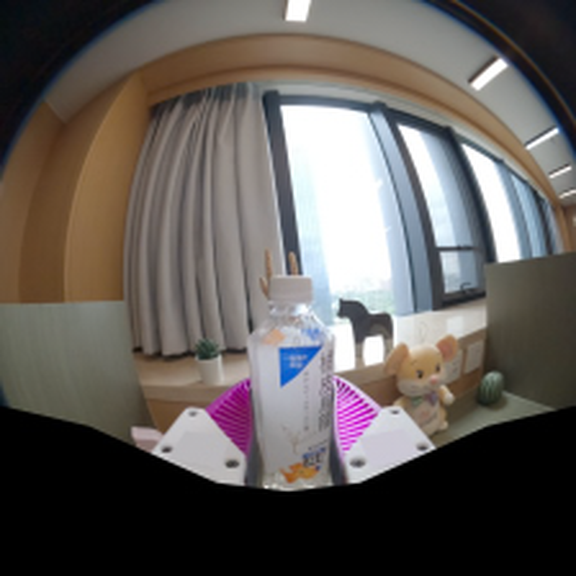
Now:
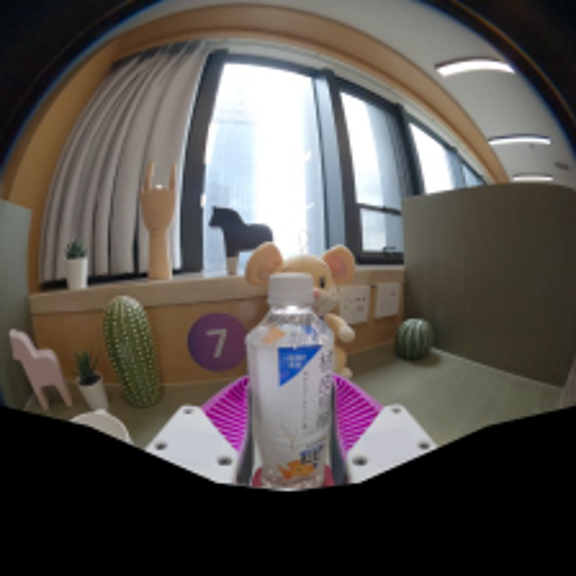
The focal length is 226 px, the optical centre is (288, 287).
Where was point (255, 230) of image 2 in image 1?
[379, 318]
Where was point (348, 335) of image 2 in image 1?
[449, 399]
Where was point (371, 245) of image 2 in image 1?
[451, 286]
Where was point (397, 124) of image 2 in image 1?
[452, 149]
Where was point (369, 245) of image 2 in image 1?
[449, 287]
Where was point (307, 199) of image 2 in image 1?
[392, 248]
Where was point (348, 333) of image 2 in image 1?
[449, 397]
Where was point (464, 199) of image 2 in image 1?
[530, 268]
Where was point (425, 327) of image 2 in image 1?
[500, 377]
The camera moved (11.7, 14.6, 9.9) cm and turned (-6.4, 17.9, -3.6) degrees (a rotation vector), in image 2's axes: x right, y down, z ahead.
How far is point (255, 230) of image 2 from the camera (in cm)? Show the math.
Same point in image 1: (379, 318)
Lens distortion: too large to triangulate
Estimated depth ≈ 46.9 cm
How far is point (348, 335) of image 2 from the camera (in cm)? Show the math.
Same point in image 1: (449, 399)
Lens distortion: too large to triangulate
Estimated depth ≈ 38.4 cm
